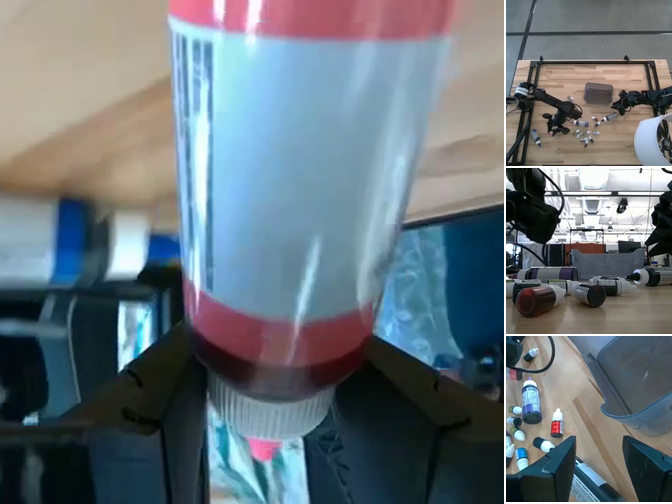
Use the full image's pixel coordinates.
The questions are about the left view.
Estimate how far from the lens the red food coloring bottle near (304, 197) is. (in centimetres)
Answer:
Depth: 5.6cm.
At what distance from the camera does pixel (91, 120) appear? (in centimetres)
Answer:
Approximately 12.8cm.
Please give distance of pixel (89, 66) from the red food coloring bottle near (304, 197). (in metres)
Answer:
Around 0.075m, point to point.
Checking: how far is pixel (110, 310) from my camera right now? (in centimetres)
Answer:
That's 32.4cm.
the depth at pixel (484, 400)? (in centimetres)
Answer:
Its depth is about 6.8cm.
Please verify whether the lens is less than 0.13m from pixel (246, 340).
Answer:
yes
